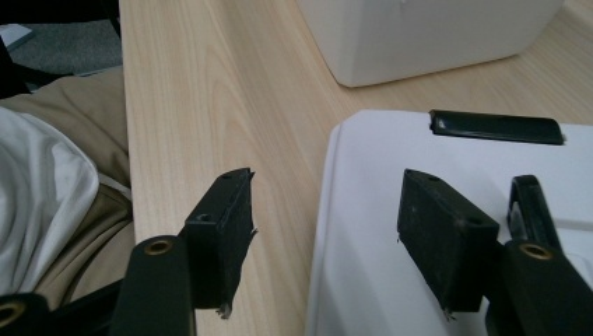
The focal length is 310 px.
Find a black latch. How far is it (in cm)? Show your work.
Location: (497, 125)
Opposite edges: (432, 122), (561, 132)
Span in pixels = sqrt((561 - 432)**2 + (132 - 122)**2) = 129 px
Actual span ~ 7.0 cm
Distance from the camera = focal length * actual span / span in pixels = 310 * 7.0 / 129 = 16.8 cm
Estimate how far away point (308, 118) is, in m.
0.215
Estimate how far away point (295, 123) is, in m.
0.212
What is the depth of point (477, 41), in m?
0.209
